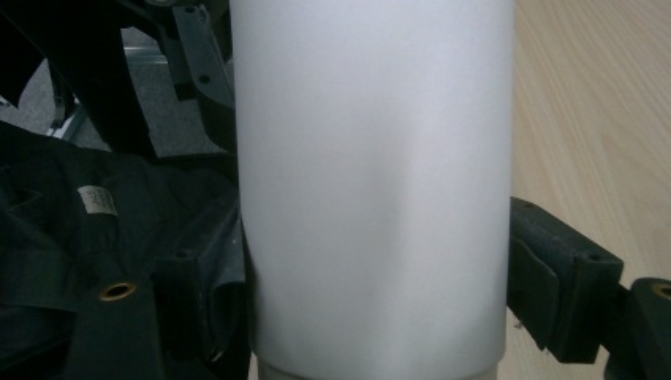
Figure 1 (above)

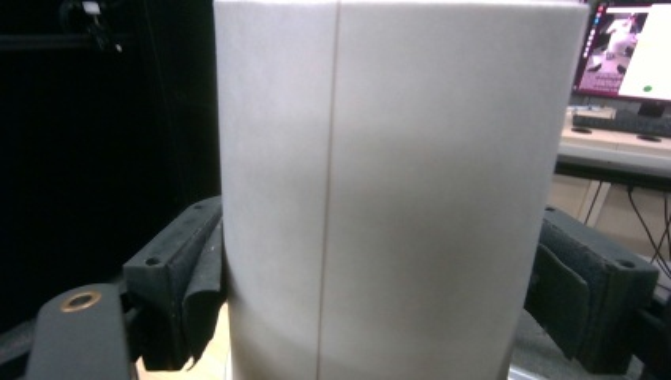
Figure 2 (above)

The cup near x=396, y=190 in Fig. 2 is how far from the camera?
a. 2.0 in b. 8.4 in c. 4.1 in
a
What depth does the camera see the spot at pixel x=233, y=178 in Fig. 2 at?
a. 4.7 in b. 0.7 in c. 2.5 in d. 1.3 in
c
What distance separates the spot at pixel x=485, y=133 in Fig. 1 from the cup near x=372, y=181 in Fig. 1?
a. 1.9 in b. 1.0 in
b
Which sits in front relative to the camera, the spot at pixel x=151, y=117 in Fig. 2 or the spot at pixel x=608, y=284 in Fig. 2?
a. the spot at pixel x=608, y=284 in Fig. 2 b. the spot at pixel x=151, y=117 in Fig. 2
a
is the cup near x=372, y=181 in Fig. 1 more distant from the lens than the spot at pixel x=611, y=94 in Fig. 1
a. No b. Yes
a
